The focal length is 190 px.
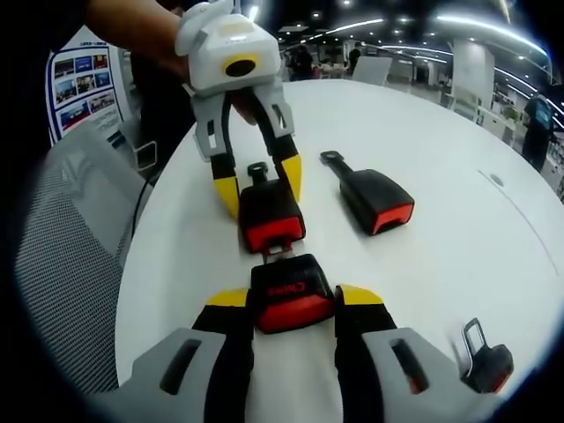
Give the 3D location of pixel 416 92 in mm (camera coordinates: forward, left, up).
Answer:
(3101, -3232, 2914)

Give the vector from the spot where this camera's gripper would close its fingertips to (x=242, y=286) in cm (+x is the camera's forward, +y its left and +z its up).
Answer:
(1.3, 4.0, -0.1)

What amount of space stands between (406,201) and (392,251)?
47mm

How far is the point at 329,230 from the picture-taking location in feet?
0.57

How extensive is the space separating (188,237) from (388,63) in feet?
4.97

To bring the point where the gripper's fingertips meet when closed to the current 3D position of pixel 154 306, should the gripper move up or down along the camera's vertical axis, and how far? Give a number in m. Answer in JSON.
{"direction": "down", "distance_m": 0.028}

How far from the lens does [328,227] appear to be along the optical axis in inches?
6.90

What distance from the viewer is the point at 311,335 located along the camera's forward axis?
0.346 feet

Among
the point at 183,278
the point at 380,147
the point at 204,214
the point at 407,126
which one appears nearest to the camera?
the point at 183,278

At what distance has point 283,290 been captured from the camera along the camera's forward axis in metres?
0.11

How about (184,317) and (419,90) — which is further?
(419,90)

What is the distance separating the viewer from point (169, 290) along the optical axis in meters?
0.14

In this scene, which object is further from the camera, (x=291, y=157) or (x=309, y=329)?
(x=291, y=157)

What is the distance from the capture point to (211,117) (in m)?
0.15

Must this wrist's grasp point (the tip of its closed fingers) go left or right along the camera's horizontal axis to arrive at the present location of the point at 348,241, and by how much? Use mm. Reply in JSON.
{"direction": "right", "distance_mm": 52}

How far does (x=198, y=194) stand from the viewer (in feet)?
0.79

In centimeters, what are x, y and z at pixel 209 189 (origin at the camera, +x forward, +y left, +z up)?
(24.7, 11.0, 2.7)

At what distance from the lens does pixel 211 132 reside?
0.15 meters

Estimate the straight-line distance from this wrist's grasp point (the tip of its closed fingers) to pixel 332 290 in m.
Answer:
0.03

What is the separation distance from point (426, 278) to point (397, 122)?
1.423 feet

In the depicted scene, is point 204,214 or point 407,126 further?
point 407,126

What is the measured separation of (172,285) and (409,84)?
592.2cm

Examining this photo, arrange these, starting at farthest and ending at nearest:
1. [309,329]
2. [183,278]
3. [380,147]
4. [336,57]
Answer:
[336,57], [380,147], [183,278], [309,329]

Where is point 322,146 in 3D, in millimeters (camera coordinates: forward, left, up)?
(305, -62, 107)

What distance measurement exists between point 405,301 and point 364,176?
0.13 metres

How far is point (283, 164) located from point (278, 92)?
0.07 meters

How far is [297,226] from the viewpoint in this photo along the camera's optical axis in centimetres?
14.9
